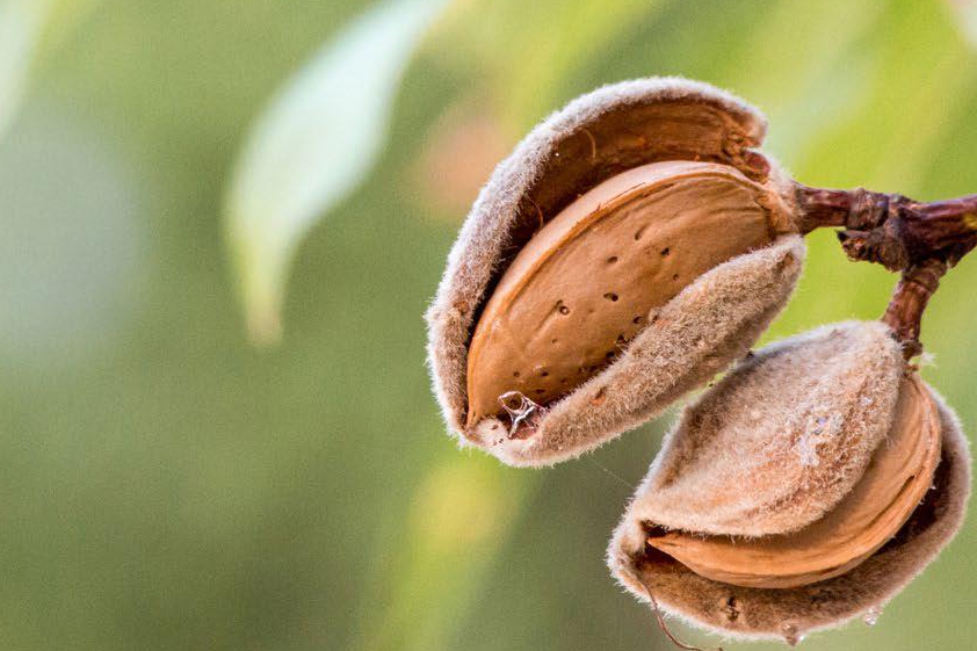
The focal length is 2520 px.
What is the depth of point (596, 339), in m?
0.195
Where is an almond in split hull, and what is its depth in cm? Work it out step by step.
Position in the image: (608, 276)
Edges: (469, 383), (740, 173)
Size in pixels = sqrt((740 - 469)^2 + (383 - 173)^2) = 343 px
Real size ≈ 2.7 cm
Distance from the camera = focal length * real size / size in pixels = 2520 * 2.7 / 343 = 19.8 cm
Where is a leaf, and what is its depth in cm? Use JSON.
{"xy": [321, 140], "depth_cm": 28.5}
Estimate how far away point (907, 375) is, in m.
0.194
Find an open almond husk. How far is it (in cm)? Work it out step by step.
Position in the image: (612, 270)
Edges: (455, 434), (758, 114)
Size in pixels = sqrt((758 - 455)^2 + (434 - 114)^2) = 441 px
Real size ≈ 3.4 cm
Distance from the camera = focal length * real size / size in pixels = 2520 * 3.4 / 441 = 19.4 cm
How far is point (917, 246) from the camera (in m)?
0.192
